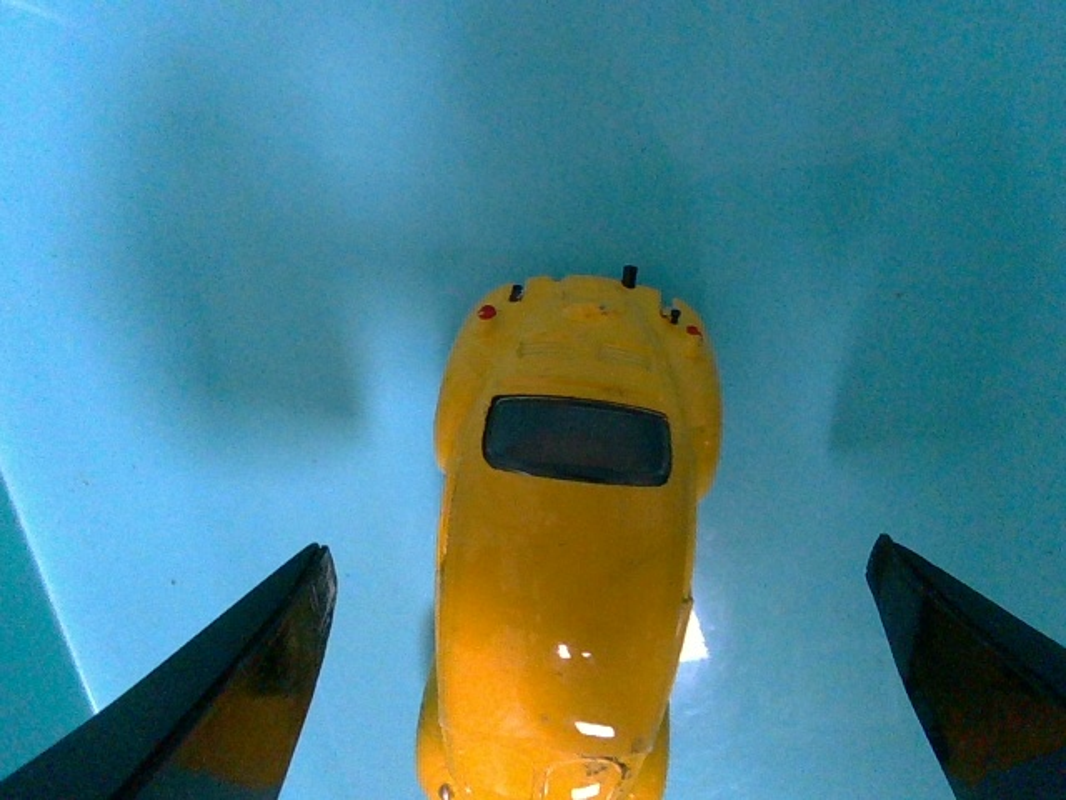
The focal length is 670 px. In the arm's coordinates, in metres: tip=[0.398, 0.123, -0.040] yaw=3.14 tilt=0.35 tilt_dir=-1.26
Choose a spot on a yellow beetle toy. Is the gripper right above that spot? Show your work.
Yellow beetle toy: pixel (567, 549)
Where the gripper would land: (590, 549)
Error right in the picture ≈ -0.003 m
Error up in the picture ≈ 0.007 m
Picture right, in the arm's axes = (cos(yaw), sin(yaw)) = (cos(3.14), sin(3.14)) = (-1.000, 0.002)
Picture up, in the arm's axes = (-sin(yaw), cos(yaw)) = (-0.002, -1.000)
Move = error right × picture right + error up × picture up = -0.003 × (-1.000, 0.002) + 0.007 × (-0.002, -1.000) = (0.003, -0.007) m
Goal = tip + move = (0.398, 0.123) + (0.003, -0.007) = (0.401, 0.116) m
Distance to move = √(0.003² + (-0.007)²) = 0.008 m
Lined up (within 0.02 m)? 0.008 < 0.02, so yes
